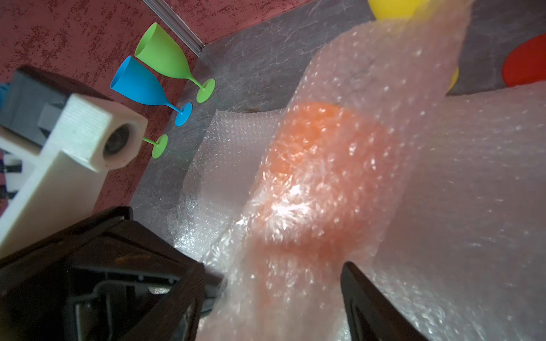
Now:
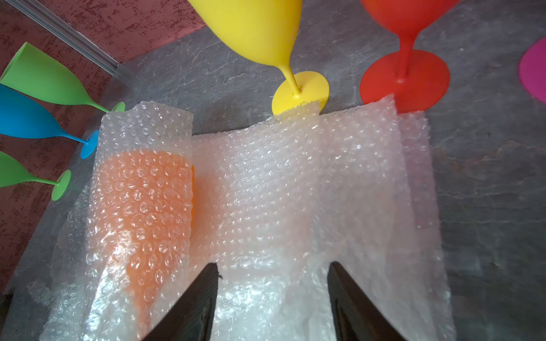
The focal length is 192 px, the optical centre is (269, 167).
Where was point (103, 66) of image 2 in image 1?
[191, 46]
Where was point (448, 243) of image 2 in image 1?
out of view
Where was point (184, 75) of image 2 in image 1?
[276, 55]
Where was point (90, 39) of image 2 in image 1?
[185, 21]
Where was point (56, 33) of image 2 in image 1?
[161, 15]
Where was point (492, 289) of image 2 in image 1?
out of view
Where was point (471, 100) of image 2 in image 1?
out of view
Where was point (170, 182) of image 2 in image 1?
moved
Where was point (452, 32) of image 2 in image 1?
out of view
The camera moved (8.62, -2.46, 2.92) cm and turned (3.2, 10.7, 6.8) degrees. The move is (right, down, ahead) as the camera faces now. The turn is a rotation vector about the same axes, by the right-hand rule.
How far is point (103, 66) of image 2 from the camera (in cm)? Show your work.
In image 1: (191, 46)
Lens distortion: small, but non-square pixels can throw off triangulation
Estimated depth ≈ 62.8 cm
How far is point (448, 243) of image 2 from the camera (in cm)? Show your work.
In image 1: out of view, so can't triangulate
Estimated depth ≈ 14.0 cm
